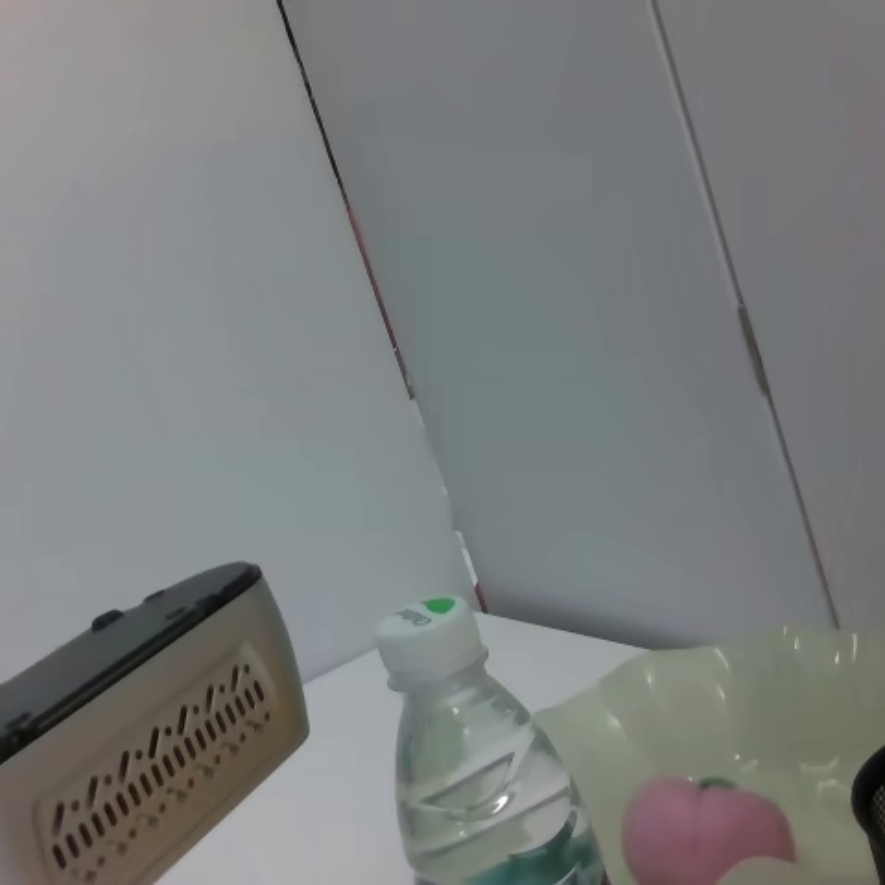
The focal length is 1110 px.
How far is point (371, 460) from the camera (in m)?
0.927
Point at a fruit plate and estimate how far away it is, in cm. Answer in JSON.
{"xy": [797, 690], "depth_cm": 54.2}
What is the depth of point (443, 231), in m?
0.797
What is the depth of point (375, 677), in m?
0.864
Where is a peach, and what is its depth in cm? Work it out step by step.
Pixel: (707, 836)
Edge pixels: (622, 831), (790, 831)
Apparent size = 790 − 622 = 168 px
Actual size ≈ 6.4 cm
Distance from the camera = focal length × actual size / apparent size = 1110 × 6.4 / 168 = 42.3 cm
